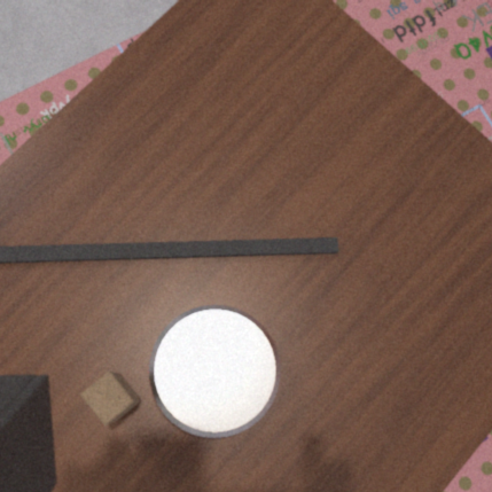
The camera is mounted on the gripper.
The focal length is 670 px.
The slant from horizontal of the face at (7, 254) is 0 deg.
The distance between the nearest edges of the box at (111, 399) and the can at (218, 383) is 0.9 cm.
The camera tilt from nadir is 13 deg.
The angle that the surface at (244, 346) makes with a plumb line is 90 deg.
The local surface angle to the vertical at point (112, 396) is 90 deg.
